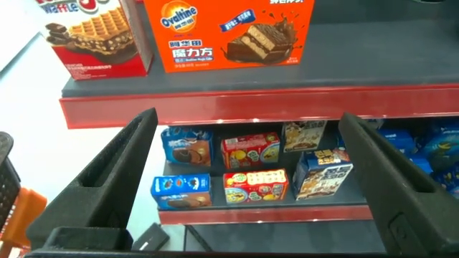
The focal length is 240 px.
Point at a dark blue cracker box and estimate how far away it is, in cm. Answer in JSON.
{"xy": [181, 192], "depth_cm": 50.5}
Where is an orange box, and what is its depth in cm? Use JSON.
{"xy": [238, 33], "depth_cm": 25.0}
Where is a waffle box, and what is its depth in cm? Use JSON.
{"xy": [91, 29], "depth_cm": 23.3}
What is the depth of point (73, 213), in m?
0.071
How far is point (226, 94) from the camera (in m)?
0.264
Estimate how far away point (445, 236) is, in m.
0.066
